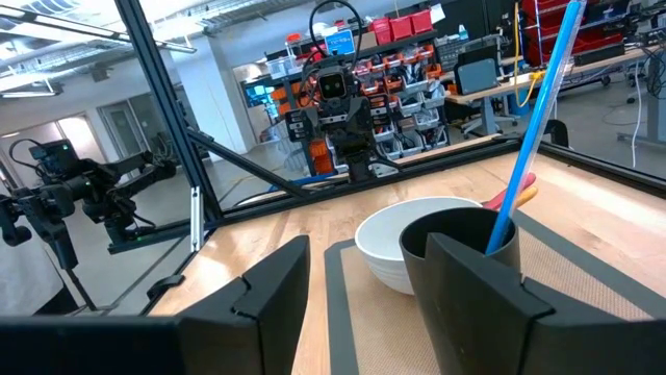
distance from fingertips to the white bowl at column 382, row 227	33.1 cm
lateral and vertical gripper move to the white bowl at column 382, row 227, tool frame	right: 5.0 cm; down: 14.3 cm
